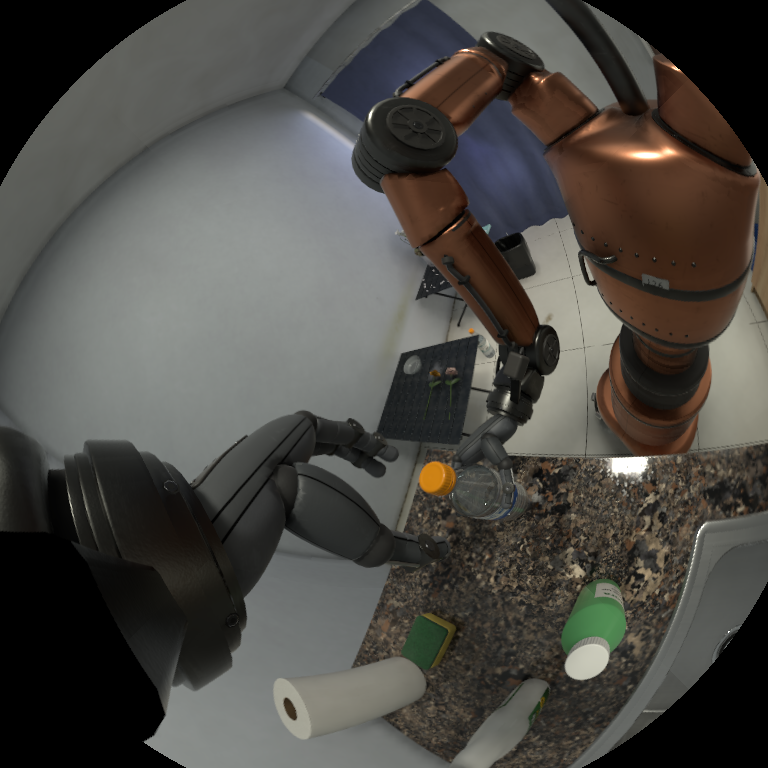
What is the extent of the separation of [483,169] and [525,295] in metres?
2.217

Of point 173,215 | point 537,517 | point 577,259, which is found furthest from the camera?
point 577,259

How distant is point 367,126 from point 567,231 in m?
2.275

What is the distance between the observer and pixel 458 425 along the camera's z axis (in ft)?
3.534

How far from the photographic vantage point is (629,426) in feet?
1.931

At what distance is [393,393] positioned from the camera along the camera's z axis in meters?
1.521

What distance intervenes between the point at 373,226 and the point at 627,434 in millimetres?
1929

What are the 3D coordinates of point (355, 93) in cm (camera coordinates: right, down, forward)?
(-22.9, -233.3, 113.1)

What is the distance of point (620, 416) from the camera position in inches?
24.77

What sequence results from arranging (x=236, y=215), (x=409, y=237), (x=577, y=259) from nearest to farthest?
(x=409, y=237) → (x=236, y=215) → (x=577, y=259)

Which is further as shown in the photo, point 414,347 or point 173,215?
point 414,347

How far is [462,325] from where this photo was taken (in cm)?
198.8

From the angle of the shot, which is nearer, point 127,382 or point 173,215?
point 127,382

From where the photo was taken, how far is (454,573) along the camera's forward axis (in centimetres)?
34.0

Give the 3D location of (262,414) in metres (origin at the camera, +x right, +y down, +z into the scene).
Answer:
(-0.554, 0.139, 1.094)

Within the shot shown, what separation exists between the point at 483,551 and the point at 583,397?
1135 mm

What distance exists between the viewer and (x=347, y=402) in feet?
4.597

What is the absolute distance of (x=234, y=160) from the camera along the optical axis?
38.34 inches

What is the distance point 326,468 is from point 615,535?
125.5 centimetres

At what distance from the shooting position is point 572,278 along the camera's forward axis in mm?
1346

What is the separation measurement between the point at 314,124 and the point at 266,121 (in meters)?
0.458

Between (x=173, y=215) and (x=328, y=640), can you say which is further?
(x=173, y=215)

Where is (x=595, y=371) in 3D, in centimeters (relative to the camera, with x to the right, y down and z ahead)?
(110.2, -6.5, 104.3)
